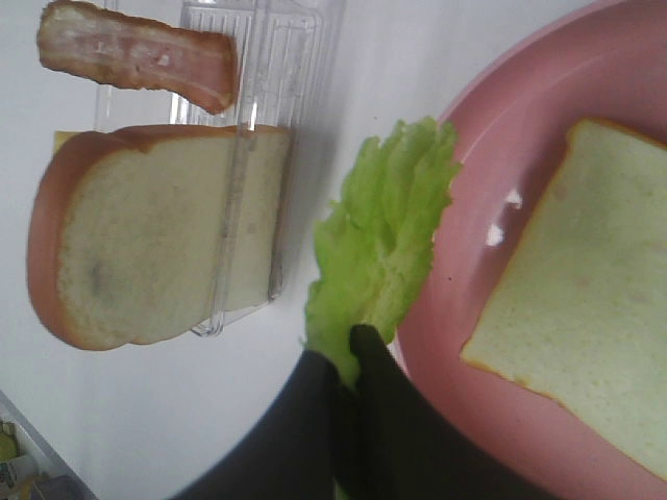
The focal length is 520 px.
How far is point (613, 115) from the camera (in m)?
0.19
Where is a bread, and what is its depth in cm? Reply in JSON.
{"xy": [570, 328], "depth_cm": 19.0}
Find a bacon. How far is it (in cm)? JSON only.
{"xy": [87, 41], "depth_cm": 30.6}
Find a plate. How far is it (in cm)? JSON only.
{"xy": [596, 63], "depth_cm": 19.3}
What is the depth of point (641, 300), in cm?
17.6
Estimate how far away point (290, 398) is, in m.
0.09
